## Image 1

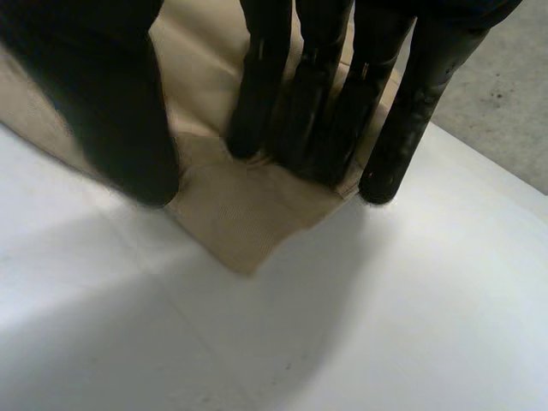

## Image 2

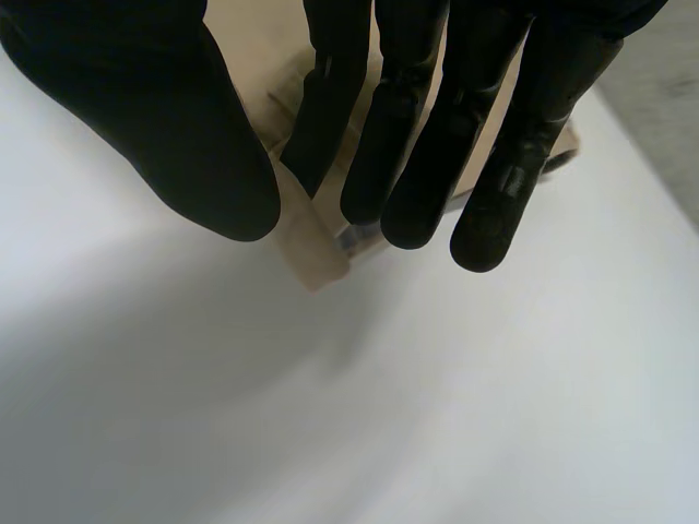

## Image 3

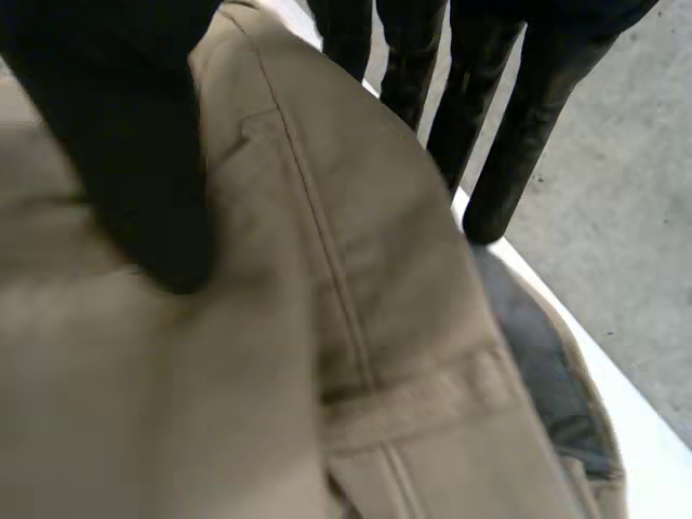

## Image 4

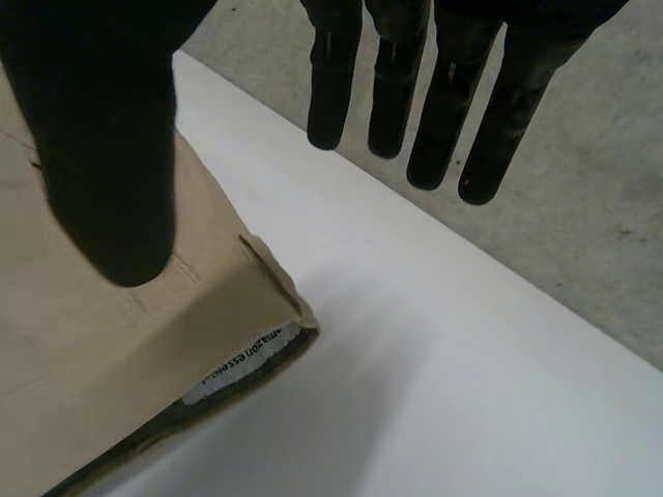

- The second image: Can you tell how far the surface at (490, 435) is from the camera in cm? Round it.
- About 32 cm.
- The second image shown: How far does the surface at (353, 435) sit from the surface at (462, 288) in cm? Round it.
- About 15 cm.
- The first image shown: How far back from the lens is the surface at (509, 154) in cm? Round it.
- About 49 cm.
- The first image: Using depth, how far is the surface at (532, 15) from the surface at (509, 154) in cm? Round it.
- About 18 cm.
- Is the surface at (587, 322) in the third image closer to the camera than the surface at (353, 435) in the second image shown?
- No.
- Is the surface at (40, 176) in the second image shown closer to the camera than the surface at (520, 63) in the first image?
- Yes.
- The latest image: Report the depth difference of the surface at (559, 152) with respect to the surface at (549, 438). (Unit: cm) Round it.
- About 15 cm.
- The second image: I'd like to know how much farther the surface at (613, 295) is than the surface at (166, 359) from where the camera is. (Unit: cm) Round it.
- About 15 cm.
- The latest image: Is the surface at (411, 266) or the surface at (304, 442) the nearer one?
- The surface at (304, 442).
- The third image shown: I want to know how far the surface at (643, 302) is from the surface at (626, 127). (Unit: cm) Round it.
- About 19 cm.
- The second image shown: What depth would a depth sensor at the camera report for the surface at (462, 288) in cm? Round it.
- About 36 cm.
